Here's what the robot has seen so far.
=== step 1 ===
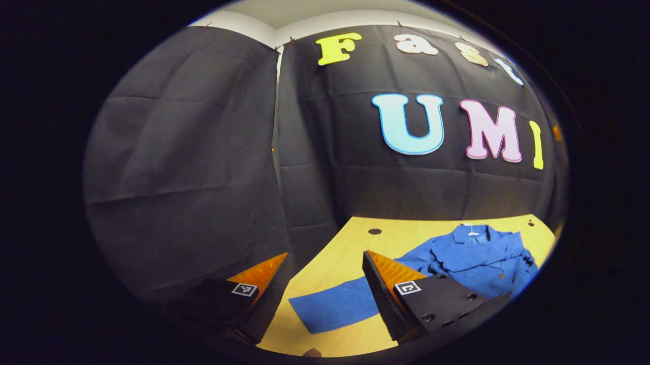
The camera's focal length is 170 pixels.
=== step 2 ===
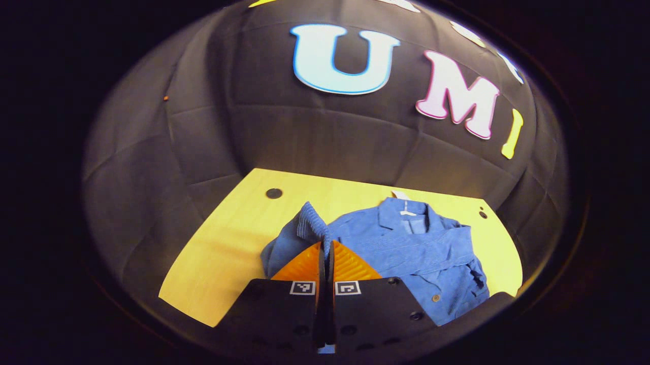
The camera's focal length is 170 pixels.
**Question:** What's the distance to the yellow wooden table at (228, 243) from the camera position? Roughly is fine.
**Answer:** That's 31 cm.

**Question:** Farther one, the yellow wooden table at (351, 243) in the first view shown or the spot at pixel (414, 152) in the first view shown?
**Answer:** The spot at pixel (414, 152) in the first view shown is deeper.

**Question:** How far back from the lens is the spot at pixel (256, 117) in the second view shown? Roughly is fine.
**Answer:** The camera is 44 cm from the spot at pixel (256, 117) in the second view shown.

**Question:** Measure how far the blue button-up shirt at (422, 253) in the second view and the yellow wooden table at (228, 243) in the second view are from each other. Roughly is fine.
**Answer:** Best guess: 44 cm.

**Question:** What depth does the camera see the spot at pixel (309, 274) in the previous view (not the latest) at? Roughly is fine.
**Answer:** Depth: 35 cm.

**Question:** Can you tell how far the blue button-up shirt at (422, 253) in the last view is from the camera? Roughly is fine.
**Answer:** 29 cm.

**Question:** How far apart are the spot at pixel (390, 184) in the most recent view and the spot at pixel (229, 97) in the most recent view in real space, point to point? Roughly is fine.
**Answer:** Looks like 68 cm.

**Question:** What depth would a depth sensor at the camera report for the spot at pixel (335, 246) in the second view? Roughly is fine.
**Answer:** About 13 cm.

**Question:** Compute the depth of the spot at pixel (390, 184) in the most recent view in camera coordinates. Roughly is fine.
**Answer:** Approximately 60 cm.

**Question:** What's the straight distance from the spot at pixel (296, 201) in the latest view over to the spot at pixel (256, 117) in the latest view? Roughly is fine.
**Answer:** I'd say 33 cm.

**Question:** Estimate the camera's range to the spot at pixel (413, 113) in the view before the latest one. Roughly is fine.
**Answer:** 53 cm, roughly.

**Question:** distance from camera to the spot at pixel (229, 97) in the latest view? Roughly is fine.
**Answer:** Looks like 38 cm.

